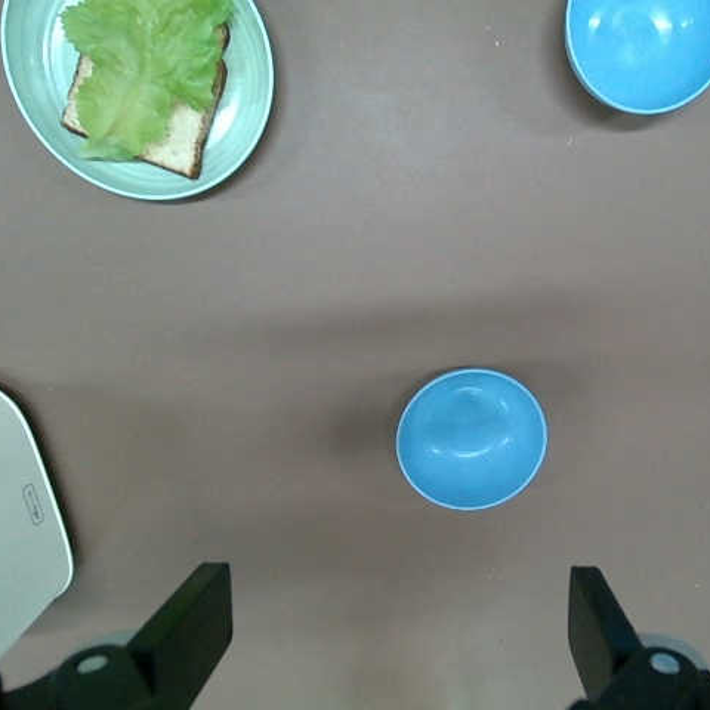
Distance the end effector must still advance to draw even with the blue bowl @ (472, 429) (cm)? That'd be 38.9 cm.
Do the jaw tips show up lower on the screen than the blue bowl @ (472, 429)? Yes.
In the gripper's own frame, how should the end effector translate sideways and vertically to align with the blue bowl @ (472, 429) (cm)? It's 4.2 cm to the right and 3.8 cm down.
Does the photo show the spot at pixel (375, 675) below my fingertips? Yes.
